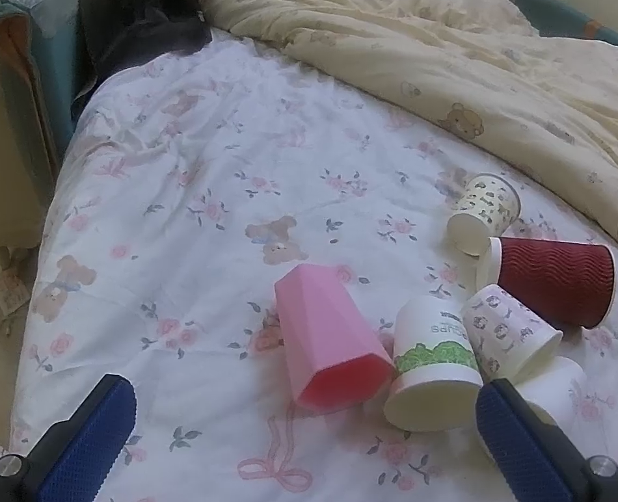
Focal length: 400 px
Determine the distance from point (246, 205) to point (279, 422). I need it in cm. 22.6 centimetres
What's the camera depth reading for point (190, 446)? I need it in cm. 23.3 centimetres
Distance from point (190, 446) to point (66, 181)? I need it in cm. 33.8 centimetres
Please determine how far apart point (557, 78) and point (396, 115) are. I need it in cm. 45.6 centimetres
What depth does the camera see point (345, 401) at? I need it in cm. 26.0 centimetres
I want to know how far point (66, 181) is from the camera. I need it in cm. 40.1 centimetres
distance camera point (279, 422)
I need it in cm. 25.5 centimetres
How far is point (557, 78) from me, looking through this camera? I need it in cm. 69.7 centimetres
